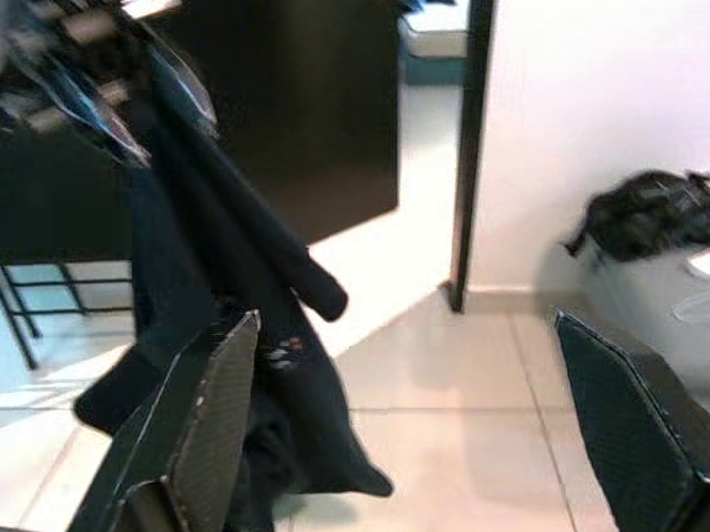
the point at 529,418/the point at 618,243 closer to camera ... point at 618,243
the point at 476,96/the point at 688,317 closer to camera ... point at 688,317
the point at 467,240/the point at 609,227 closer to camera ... point at 609,227
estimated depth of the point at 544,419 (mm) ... 1068
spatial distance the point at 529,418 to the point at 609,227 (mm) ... 445
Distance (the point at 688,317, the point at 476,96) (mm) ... 570
